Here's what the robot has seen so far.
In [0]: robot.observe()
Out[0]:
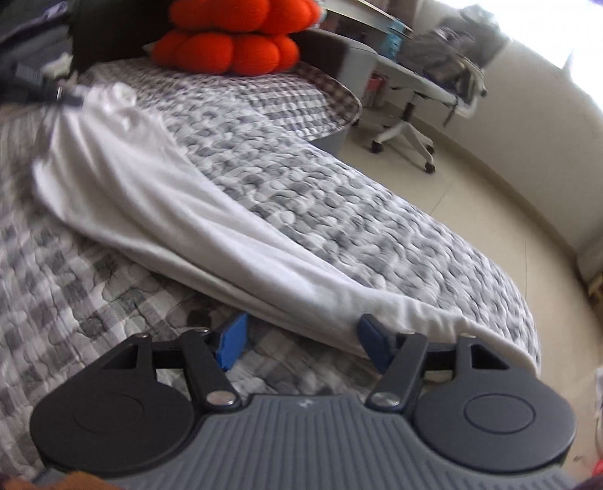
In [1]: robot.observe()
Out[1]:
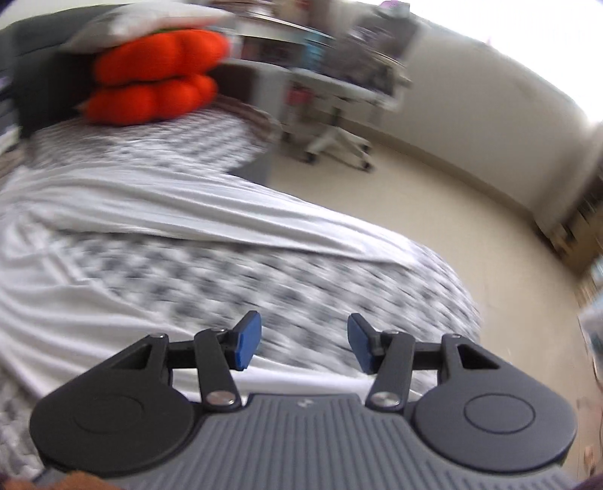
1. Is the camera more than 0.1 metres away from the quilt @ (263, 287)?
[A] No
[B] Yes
B
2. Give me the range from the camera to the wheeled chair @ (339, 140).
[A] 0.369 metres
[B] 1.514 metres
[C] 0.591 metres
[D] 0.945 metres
B
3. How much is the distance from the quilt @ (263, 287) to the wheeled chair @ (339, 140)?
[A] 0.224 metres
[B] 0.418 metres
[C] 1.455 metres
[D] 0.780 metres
C
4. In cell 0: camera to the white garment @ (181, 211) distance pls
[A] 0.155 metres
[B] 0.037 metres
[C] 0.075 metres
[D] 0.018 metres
A
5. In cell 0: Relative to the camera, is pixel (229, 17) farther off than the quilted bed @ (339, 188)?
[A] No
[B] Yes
B
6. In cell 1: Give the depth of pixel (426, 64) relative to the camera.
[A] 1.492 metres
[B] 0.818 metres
A
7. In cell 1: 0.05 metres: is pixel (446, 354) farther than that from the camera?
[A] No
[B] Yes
B
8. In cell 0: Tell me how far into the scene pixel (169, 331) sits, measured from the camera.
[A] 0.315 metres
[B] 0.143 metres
B
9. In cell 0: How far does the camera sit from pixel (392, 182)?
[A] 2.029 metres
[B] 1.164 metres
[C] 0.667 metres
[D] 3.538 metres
B
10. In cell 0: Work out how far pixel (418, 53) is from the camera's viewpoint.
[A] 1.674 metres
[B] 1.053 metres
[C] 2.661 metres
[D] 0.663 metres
B
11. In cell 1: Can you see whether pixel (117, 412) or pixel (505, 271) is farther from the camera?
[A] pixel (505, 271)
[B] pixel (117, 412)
A
